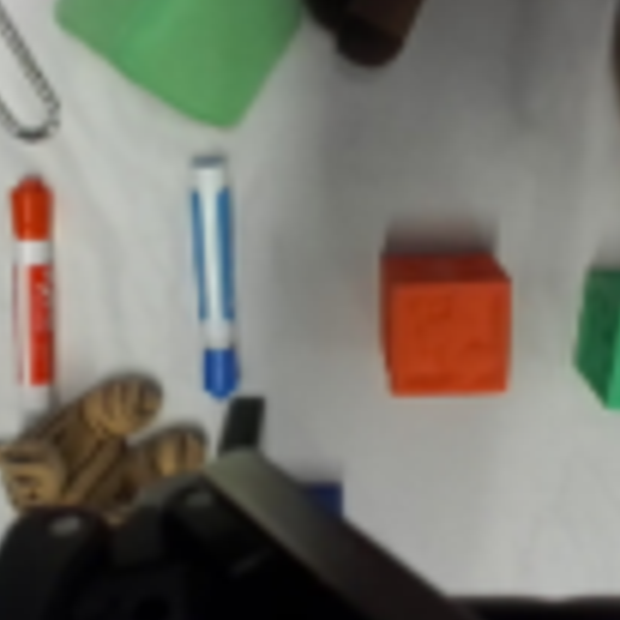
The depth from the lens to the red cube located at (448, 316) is 34.0 centimeters.
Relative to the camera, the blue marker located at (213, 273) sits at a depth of 36.8 centimeters.
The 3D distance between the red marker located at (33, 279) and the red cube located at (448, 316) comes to 21.0 centimeters.
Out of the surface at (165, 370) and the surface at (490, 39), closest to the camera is the surface at (490, 39).
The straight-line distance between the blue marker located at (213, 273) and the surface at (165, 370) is 6.9 centimeters.
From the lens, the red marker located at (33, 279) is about 37.3 centimeters away.
